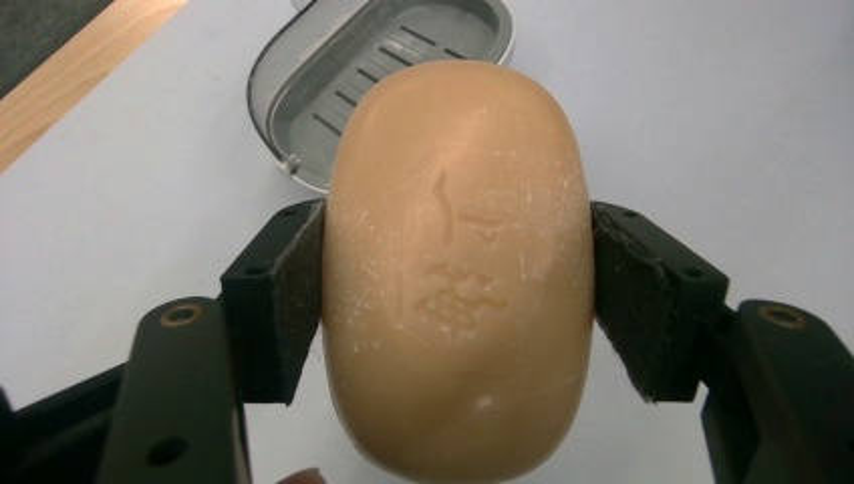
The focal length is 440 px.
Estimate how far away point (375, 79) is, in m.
0.216
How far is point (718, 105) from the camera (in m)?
0.240
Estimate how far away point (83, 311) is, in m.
0.231
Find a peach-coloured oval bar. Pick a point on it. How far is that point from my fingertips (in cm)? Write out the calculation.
Where the fingertips would meet: pixel (446, 223), depth: about 10.8 cm
Peach-coloured oval bar: pixel (458, 236), depth: about 8.5 cm
Ahead = object depth - fingertip depth = 8.5 - 10.8 = -2.3 cm
Right of the fingertips: about 0.1 cm
Down from the fingertips: about 0.4 cm
Distance = sqrt(ahead^2 + right^2 + down^2) = sqrt((-2.3)^2 + 0.1^2 + 0.4^2) = 2.3 cm
